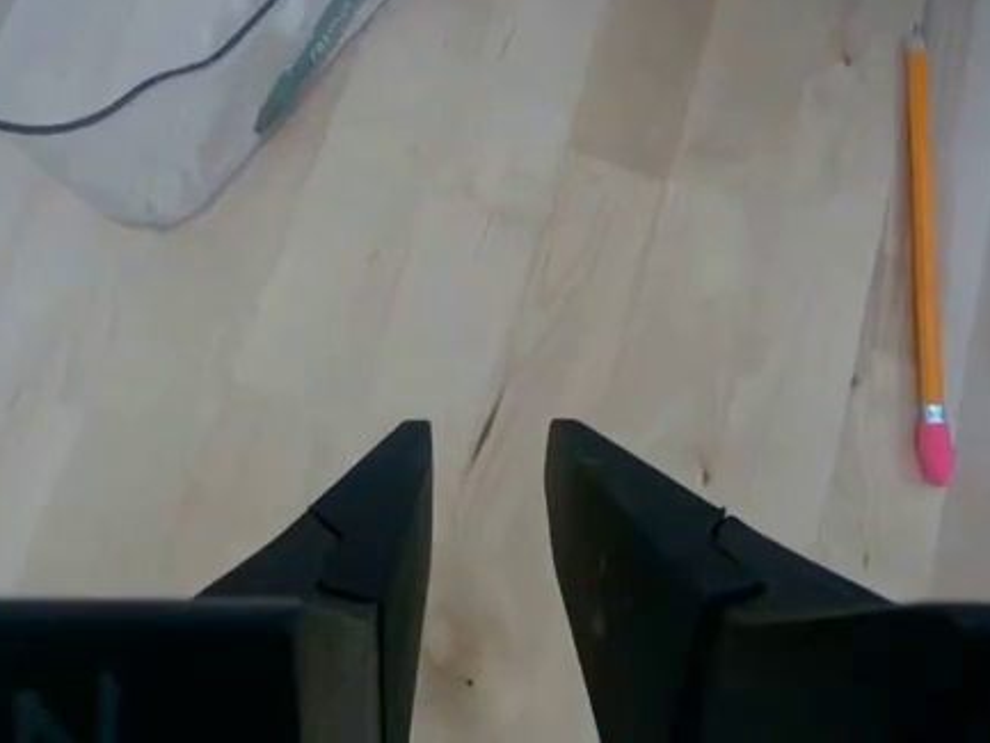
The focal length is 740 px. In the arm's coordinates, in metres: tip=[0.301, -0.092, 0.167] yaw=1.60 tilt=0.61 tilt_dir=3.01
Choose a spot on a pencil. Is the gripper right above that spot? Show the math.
Pencil: pixel (933, 435)
Where the gripper would land: (397, 508)
Error right in the picture ≈ 0.211 m
Error up in the picture ≈ 0.027 m
Picture right, in the arm's axes = (cos(yaw), sin(yaw)) = (cos(1.60), sin(1.60)) = (-0.029, 1.000)
Picture up, in the arm's axes = (-sin(yaw), cos(yaw)) = (-1.000, -0.029)
Move = error right × picture right + error up × picture up = 0.211 × (-0.029, 1.000) + 0.027 × (-1.000, -0.029) = (-0.033, 0.210) m
Target = tip + move = (0.301, -0.092) + (-0.033, 0.210) = (0.268, 0.118) m
Distance to move = √((-0.033)² + 0.210²) = 0.213 m
Lined up (within 0.02 m)? 0.213 ≥ 0.02, so no
